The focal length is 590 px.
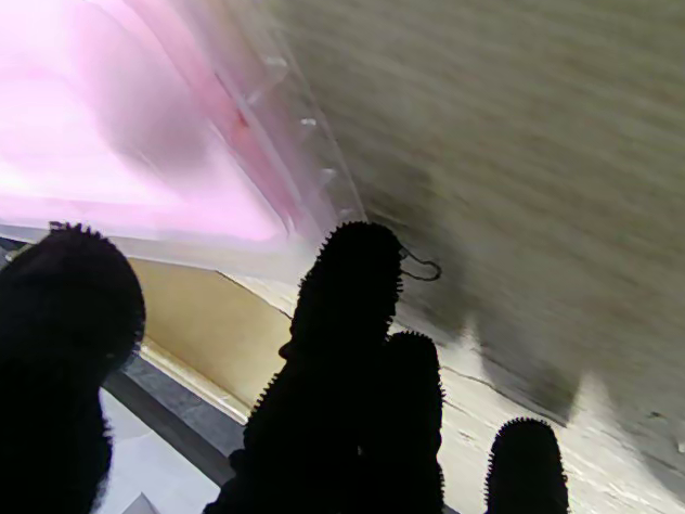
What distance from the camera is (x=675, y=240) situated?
0.080 metres

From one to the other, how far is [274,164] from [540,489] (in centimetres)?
8.8

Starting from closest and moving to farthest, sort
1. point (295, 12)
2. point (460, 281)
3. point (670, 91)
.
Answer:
1. point (670, 91)
2. point (295, 12)
3. point (460, 281)

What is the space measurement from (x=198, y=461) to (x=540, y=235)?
521mm

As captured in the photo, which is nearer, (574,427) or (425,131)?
(425,131)

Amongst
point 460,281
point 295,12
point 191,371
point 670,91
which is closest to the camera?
point 670,91

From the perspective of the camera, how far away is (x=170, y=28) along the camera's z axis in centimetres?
10.3

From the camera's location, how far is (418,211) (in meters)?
0.112

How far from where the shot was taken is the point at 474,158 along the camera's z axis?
90 mm

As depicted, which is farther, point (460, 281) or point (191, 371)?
point (191, 371)

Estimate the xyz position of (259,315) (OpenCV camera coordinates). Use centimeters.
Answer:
(-3.7, 2.6, 25.9)

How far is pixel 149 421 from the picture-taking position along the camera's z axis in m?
0.579

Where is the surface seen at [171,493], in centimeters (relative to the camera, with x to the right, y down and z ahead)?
(-16.0, 22.2, 53.2)

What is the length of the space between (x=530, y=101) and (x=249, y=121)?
57 mm

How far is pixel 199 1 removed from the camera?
9.4 centimetres

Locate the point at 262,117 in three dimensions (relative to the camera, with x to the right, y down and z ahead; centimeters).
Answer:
(-1.5, -2.6, 11.2)

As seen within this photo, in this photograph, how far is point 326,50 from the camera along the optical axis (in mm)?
90

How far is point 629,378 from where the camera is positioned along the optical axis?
4.65 inches

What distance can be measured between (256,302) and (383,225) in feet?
0.476

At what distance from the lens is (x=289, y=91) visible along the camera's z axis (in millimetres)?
103

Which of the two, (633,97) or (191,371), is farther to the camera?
(191,371)

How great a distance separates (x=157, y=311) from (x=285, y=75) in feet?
0.574
